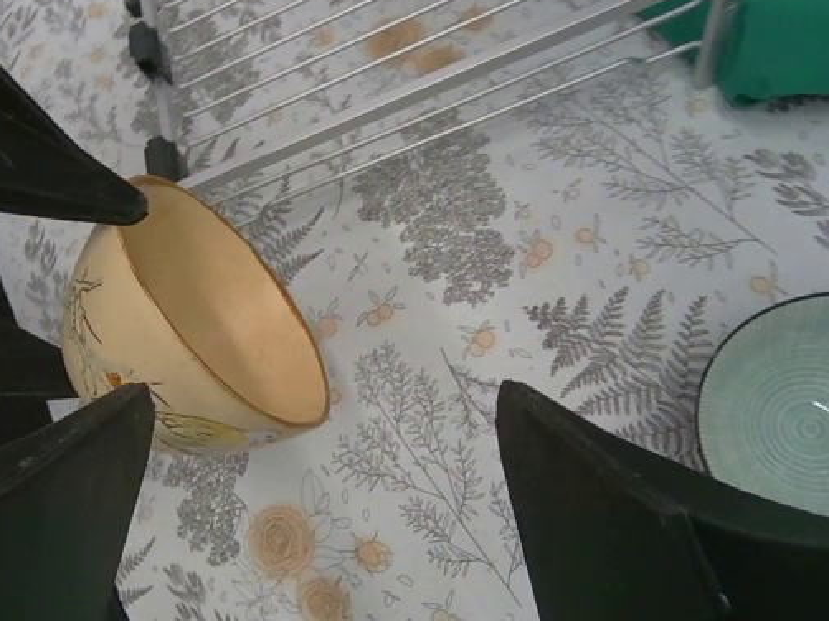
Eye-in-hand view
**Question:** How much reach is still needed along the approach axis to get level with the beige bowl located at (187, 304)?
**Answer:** ~80 millimeters

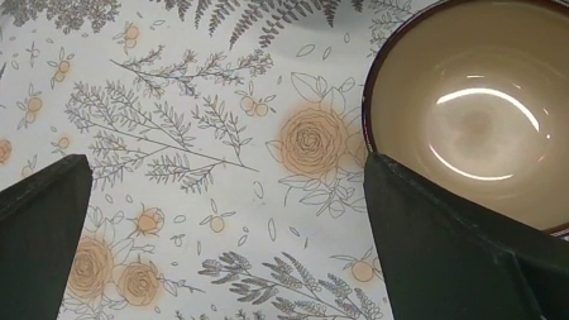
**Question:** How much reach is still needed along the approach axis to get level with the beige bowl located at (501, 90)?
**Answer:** ~87 millimeters

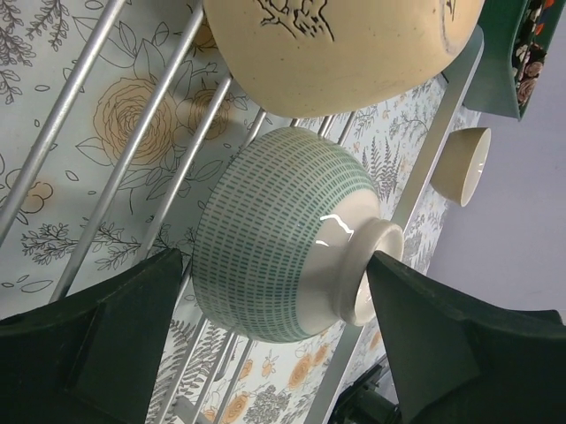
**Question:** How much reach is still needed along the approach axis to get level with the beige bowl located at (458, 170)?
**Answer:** ~261 millimeters

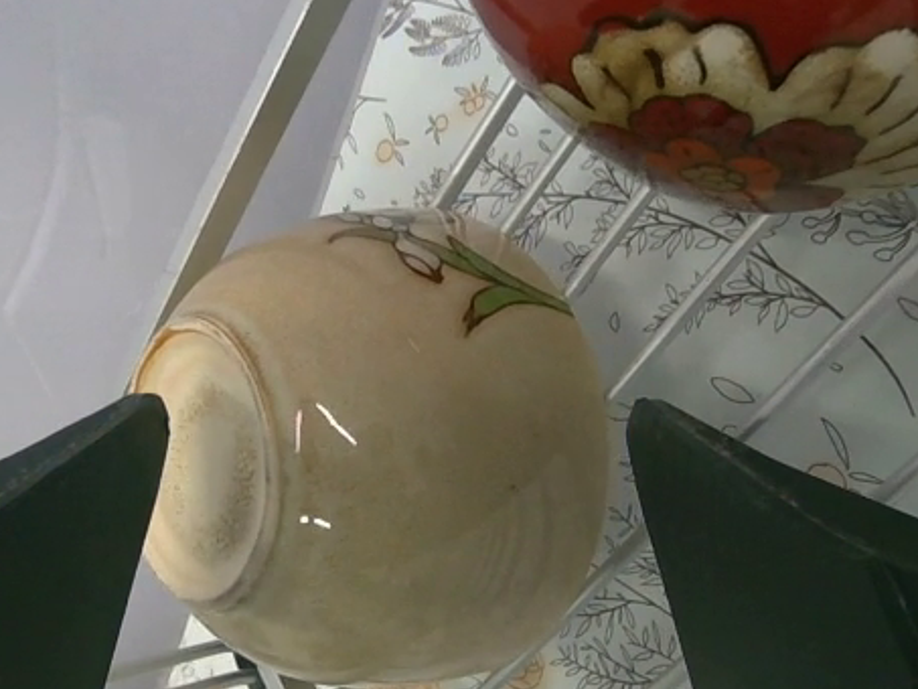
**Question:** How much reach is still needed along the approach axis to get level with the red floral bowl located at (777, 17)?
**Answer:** ~9 millimeters

